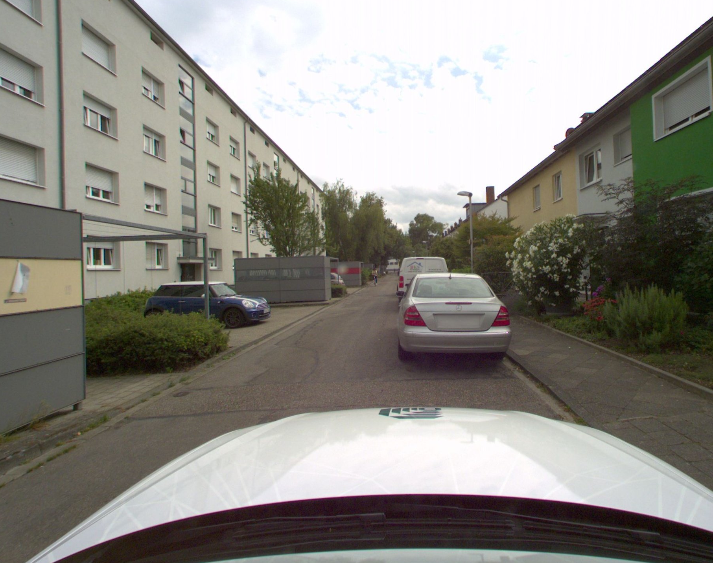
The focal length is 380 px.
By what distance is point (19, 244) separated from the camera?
4.24 m

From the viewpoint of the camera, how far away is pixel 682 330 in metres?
5.03

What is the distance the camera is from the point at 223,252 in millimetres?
27615

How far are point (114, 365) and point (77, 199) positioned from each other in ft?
38.9

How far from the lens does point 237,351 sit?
26.3ft

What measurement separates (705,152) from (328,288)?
1594cm

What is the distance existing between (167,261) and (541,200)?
19.3m

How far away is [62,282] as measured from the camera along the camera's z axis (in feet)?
15.5

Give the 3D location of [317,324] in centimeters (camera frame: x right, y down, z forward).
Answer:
(-106, 123, 1144)

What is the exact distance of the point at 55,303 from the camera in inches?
182

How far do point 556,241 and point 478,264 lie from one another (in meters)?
6.07

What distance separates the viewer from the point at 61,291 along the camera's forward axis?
186 inches

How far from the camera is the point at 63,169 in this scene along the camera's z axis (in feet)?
49.6

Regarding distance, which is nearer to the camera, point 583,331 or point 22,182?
point 583,331

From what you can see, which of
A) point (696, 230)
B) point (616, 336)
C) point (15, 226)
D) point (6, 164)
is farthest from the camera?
point (6, 164)

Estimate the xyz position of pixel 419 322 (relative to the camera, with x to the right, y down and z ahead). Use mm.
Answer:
(945, 584, 5515)

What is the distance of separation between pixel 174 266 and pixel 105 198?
4.93 metres

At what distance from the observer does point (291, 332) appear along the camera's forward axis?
33.3 feet

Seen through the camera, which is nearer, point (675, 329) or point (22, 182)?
point (675, 329)

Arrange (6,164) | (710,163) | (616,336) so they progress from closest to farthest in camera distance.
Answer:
(616,336)
(710,163)
(6,164)

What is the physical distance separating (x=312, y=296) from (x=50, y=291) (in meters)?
15.1

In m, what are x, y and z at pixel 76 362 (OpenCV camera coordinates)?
(-3.16, 0.90, 4.91)

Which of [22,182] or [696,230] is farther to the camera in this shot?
[22,182]
